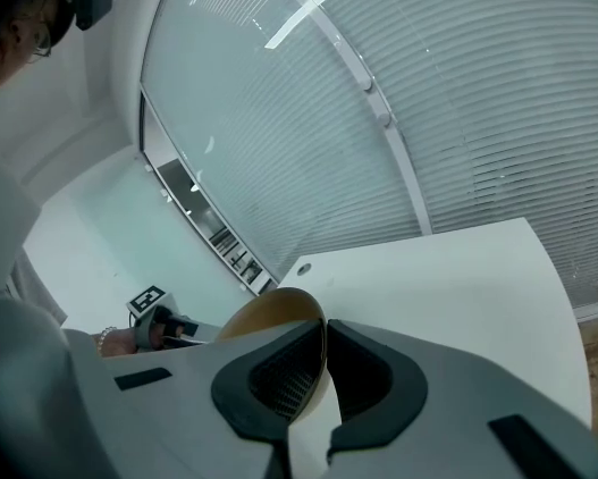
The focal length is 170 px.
[INFO] farther one between the surface at (371, 317) and the surface at (462, 287): surface at (371, 317)
[INFO] larger camera distance the surface at (424, 253) or the table @ (460, 283): surface at (424, 253)
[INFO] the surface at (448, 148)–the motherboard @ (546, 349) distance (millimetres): Not in this picture
